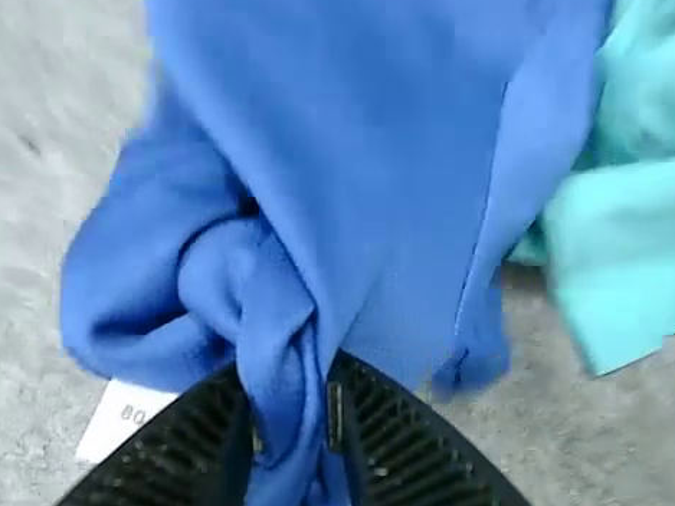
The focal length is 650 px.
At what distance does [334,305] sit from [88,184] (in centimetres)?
16.5

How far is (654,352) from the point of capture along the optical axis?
219 millimetres

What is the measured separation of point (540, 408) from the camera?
0.727 feet

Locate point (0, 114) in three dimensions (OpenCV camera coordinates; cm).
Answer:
(-13.6, -5.6, 26.3)

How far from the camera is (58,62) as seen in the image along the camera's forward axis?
266 mm

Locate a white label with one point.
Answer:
(125, 417)

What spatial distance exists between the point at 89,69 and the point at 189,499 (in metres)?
0.22

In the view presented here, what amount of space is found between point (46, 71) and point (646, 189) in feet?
0.74

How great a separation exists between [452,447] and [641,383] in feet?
0.47

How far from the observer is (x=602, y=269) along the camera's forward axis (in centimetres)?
20.5

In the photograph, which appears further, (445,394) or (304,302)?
(445,394)

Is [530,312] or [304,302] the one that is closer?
[304,302]

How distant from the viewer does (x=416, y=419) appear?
11.0cm

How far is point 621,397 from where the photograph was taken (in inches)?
8.63

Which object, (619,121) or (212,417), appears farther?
(619,121)

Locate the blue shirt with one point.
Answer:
(354, 137)

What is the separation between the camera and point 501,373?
22.3cm

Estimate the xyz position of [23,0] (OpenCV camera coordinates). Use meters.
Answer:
(-0.129, -0.104, 0.269)

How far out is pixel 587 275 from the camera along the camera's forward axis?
8.14 inches
